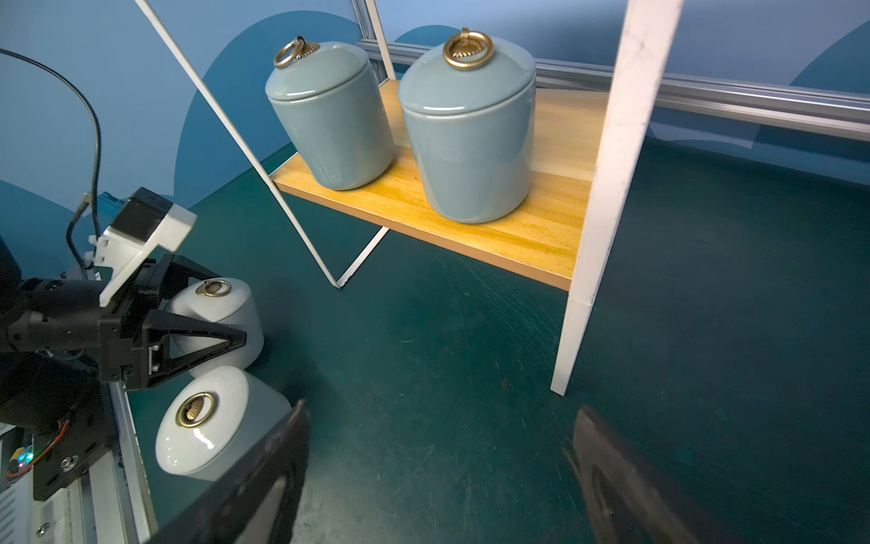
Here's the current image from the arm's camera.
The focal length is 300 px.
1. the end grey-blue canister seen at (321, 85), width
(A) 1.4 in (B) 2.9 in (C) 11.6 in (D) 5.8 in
B
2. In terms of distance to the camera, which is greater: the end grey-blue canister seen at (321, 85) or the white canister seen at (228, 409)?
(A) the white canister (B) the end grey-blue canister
A
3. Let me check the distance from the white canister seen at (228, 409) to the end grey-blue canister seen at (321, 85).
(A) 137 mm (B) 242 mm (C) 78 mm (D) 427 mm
B
